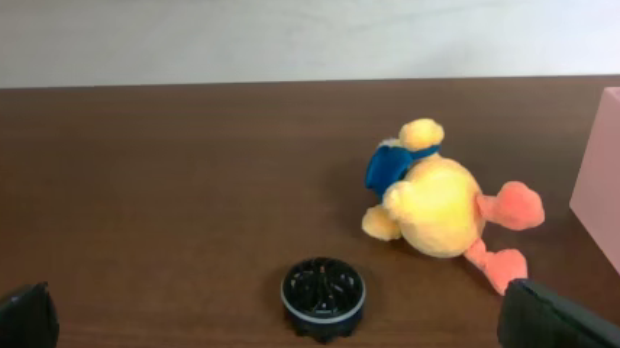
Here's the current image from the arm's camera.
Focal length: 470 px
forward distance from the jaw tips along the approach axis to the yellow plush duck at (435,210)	183 millimetres
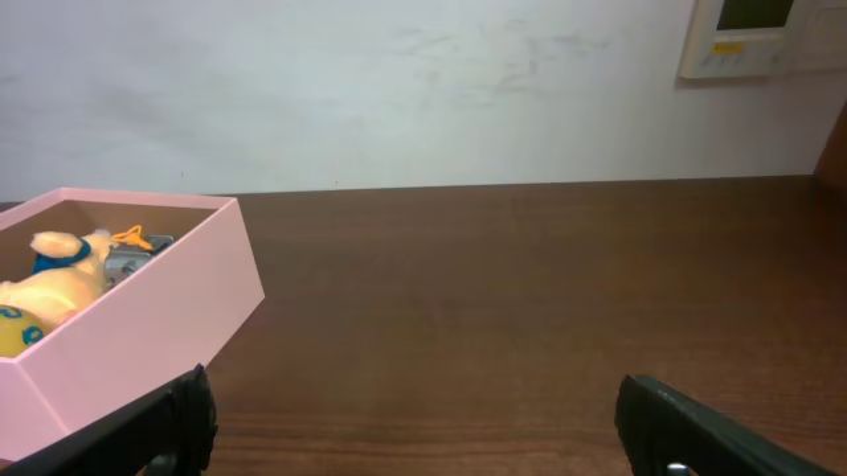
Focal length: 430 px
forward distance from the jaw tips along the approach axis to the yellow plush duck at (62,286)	211 millimetres
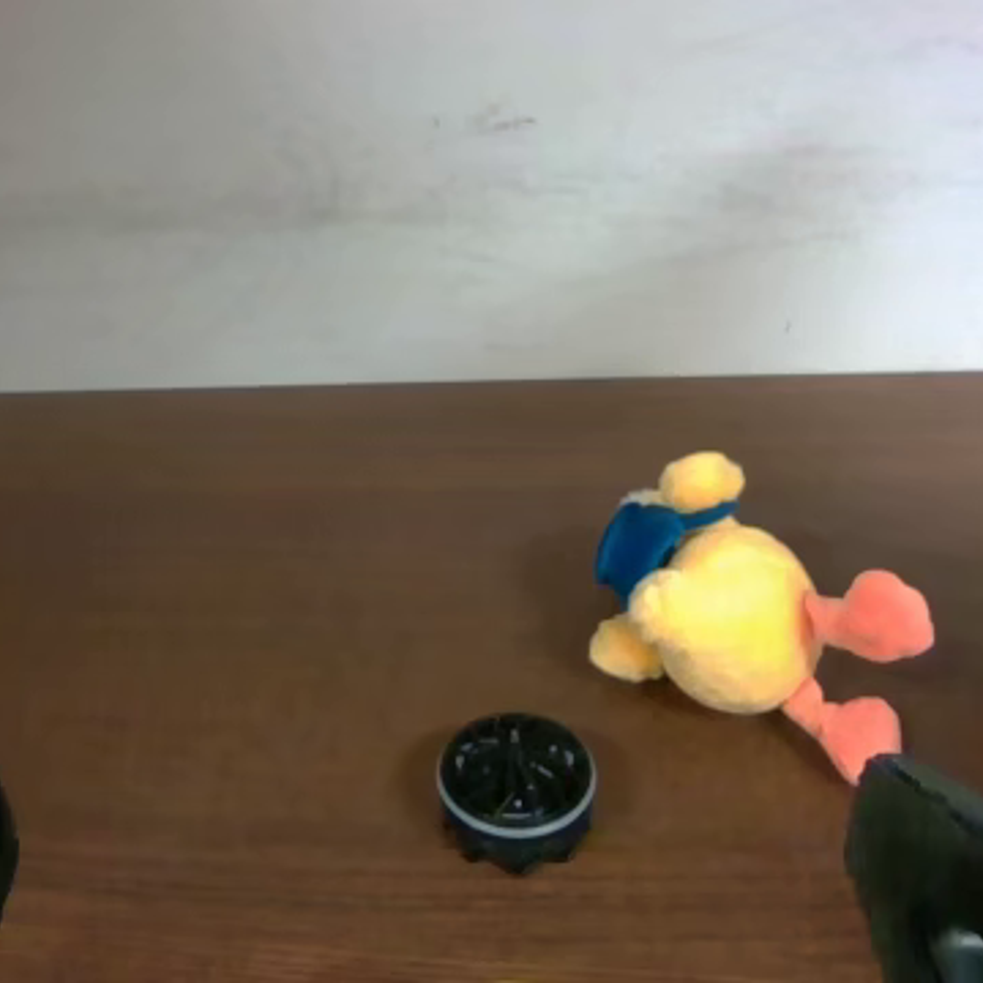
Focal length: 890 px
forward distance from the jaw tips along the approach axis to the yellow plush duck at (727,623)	183 millimetres
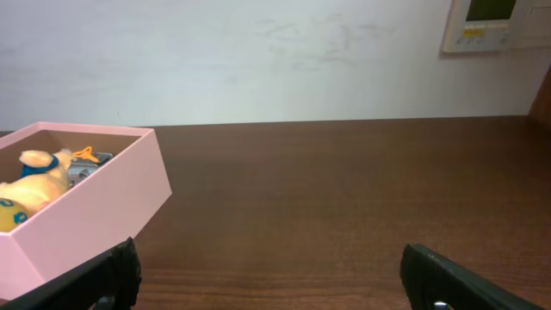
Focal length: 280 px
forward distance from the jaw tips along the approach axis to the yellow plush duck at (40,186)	211 millimetres
